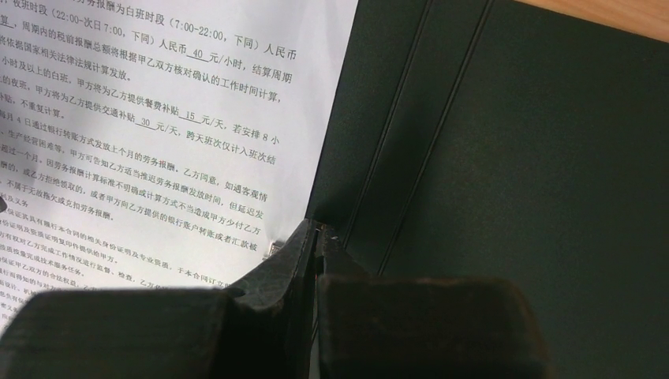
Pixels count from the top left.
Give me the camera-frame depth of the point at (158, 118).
0.150 metres

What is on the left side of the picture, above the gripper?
A white sheet of printed Chinese text

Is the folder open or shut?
The folder is open.

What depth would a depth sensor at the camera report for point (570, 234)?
0.137 metres

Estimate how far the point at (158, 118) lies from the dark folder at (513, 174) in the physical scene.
0.152 metres

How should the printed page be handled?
Hold it gently by the edge so that it doesn't crease or tear.

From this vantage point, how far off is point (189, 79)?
0.143 metres

